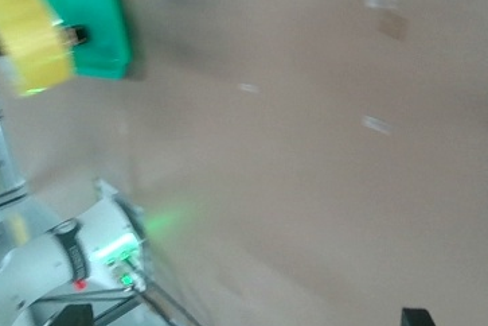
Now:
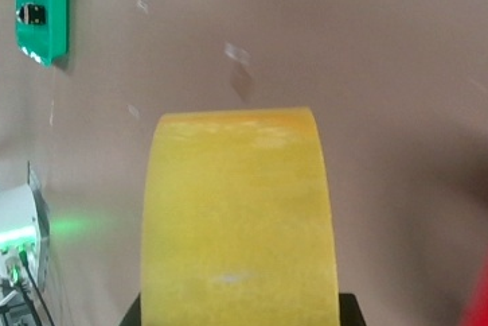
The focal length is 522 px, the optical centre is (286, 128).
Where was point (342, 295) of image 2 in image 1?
on the gripper
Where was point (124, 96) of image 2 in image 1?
[230, 78]
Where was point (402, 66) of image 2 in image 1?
out of view
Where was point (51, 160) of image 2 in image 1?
[133, 166]
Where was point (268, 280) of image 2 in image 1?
out of view
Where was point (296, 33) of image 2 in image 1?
out of view
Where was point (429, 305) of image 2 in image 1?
out of view
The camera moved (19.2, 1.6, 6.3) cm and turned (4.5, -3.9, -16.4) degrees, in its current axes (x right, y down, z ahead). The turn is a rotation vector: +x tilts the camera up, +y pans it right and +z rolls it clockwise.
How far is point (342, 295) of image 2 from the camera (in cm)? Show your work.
Same point in image 1: it moves with the camera, so can't triangulate
Depth by eye ≈ 15.1 cm
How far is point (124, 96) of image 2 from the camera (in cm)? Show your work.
Same point in image 1: (230, 78)
Lens distortion: small
Corrected for the turn = (230, 78) rotated by (-4.5, 3.9, 16.4) degrees = (276, 110)
Disparity in x = 276 - 124 = 152 px
Pixels from centre = 276 - 286 = -10 px
Depth = (focal length × move right - pixels from centre × move ahead) / disparity = (522 × 19.2 - (-10) × 6.3) / 152 = (10022.4 - (-63)) / 152 = 10085.4 / 152 = 66.4 cm
